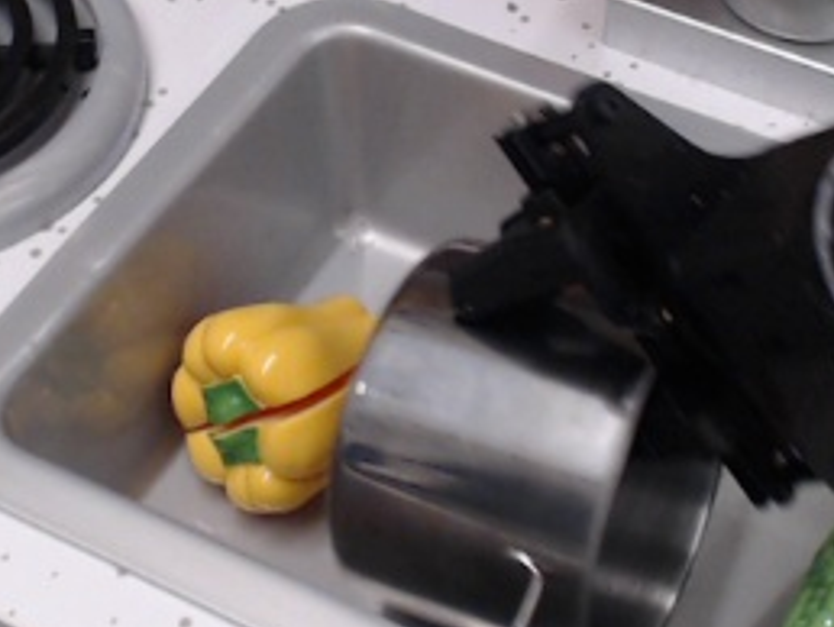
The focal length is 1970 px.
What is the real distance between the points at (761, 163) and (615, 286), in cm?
3.9
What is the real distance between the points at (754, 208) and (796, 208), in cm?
1.6
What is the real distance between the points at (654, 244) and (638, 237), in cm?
0.3
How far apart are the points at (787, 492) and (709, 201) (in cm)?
6.7
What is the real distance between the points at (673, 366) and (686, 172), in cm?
4.4
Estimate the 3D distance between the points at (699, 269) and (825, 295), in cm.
3.5
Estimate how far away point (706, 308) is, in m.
0.385
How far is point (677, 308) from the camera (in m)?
0.388
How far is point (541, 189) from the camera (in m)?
0.405
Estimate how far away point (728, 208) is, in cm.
39.4
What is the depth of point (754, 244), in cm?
36.7
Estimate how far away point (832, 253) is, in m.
0.349
